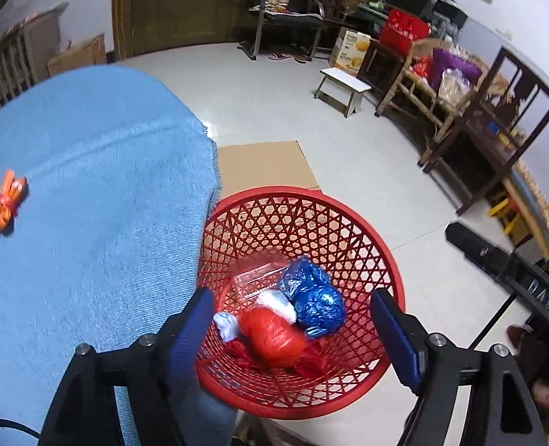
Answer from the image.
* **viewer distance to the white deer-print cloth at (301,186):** No white deer-print cloth in this image
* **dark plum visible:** N
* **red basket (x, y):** (386,268)
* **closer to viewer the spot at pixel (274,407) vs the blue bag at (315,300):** The spot at pixel (274,407)
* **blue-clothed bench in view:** Y
